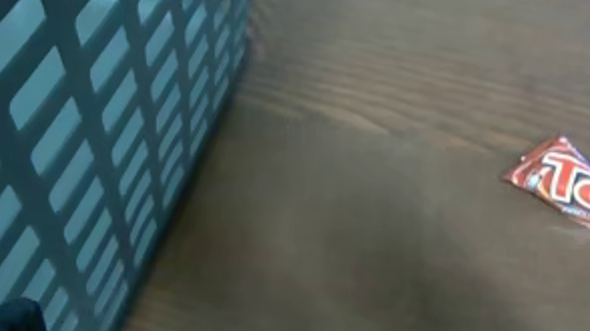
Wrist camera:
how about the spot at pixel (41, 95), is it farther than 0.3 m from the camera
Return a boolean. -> false
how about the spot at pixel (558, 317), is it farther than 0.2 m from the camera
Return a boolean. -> true
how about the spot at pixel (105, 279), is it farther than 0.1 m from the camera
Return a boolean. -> true
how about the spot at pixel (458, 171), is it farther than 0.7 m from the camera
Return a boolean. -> false
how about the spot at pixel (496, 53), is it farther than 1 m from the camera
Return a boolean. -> false
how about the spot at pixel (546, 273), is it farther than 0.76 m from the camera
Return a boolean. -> false
